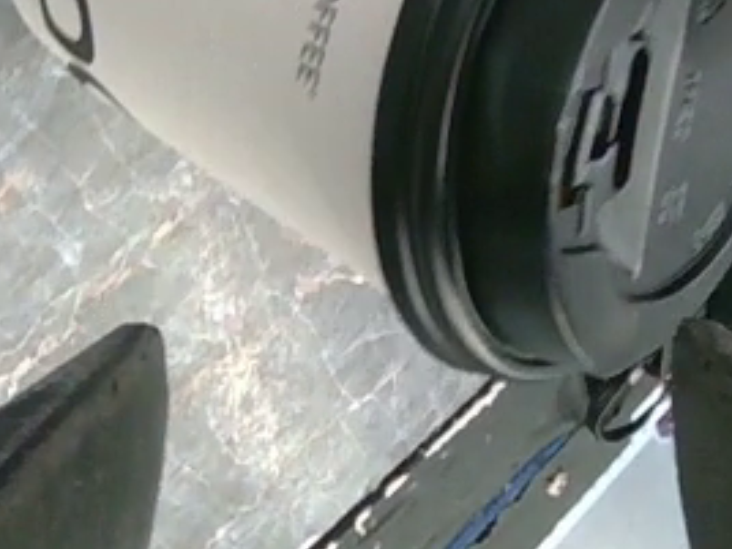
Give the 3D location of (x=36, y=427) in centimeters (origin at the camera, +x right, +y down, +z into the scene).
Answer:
(-2.9, 1.3, 10.8)

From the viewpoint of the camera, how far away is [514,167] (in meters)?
0.137

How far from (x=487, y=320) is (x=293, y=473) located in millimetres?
209

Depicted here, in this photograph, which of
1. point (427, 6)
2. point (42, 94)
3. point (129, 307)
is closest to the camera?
point (427, 6)

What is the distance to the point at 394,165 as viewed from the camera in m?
0.139

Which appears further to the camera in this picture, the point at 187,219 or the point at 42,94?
the point at 187,219

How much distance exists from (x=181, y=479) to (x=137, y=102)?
15.2 cm

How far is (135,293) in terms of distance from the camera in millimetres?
273

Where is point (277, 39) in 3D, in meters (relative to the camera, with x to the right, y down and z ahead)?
(-0.011, -0.030, 0.150)

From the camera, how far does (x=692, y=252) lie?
0.176 metres

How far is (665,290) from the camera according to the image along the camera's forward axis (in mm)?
172

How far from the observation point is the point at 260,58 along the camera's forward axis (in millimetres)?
153

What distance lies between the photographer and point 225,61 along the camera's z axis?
158mm

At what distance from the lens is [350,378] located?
0.355m

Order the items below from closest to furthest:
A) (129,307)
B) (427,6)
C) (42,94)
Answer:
(427,6)
(42,94)
(129,307)

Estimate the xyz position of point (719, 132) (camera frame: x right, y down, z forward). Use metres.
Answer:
(0.051, -0.020, 0.166)

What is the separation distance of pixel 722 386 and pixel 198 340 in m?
0.192

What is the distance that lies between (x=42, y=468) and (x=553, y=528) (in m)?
0.438

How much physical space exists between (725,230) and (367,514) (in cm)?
23.6

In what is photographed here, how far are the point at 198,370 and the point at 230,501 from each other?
5.1 cm

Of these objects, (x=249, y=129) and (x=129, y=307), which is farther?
(x=129, y=307)

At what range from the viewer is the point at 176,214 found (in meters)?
0.273

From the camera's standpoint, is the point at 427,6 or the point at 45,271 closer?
the point at 427,6
